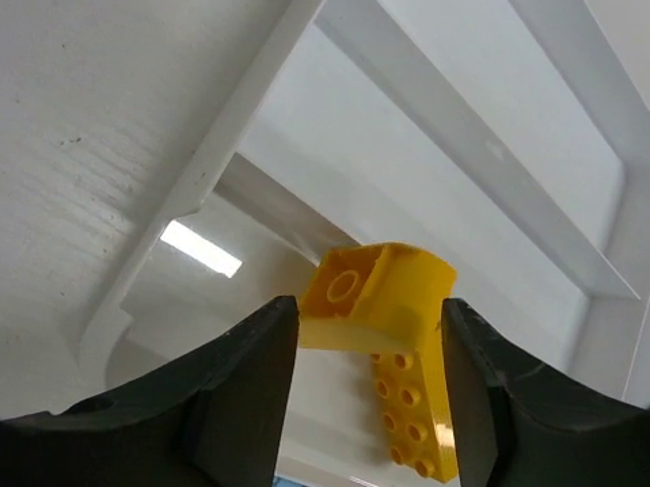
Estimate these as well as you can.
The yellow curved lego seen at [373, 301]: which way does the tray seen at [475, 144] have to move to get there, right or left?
left

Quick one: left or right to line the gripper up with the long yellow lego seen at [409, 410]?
right

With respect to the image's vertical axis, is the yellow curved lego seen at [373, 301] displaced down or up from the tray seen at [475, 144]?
down

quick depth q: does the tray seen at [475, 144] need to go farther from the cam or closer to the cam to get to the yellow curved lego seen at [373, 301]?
closer

